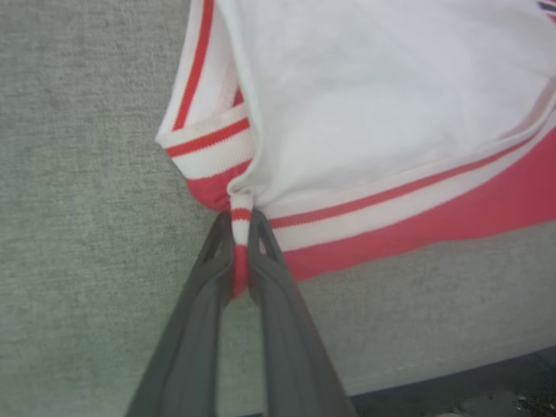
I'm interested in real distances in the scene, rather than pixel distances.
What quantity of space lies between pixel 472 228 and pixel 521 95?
2.22 inches

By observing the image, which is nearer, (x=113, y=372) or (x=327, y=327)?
(x=113, y=372)

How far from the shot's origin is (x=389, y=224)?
0.359 feet

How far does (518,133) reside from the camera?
11.4 centimetres

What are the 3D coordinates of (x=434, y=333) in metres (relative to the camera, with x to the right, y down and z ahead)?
(0.065, 0.052, 0.125)

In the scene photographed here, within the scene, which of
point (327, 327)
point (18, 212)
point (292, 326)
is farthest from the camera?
point (327, 327)

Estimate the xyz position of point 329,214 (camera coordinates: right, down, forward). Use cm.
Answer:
(1.8, 0.2, 10.5)

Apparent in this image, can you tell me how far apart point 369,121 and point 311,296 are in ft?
0.225

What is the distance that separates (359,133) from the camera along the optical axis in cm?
10.2

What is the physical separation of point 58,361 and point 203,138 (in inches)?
3.60

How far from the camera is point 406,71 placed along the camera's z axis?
0.350 ft

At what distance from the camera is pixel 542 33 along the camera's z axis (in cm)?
11.8

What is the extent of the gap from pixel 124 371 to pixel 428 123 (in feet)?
0.455

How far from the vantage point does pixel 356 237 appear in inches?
4.25

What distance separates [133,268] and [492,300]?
5.78 inches

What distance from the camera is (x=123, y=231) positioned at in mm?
93

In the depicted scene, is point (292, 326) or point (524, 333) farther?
point (524, 333)

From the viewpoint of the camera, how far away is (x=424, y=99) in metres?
0.107

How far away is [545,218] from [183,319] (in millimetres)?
156

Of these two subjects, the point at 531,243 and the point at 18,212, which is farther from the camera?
the point at 531,243

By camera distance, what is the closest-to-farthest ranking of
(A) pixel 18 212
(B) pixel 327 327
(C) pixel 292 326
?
(C) pixel 292 326, (A) pixel 18 212, (B) pixel 327 327

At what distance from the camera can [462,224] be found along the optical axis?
0.396 ft

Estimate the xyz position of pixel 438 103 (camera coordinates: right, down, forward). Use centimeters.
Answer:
(5.9, -3.9, 10.8)
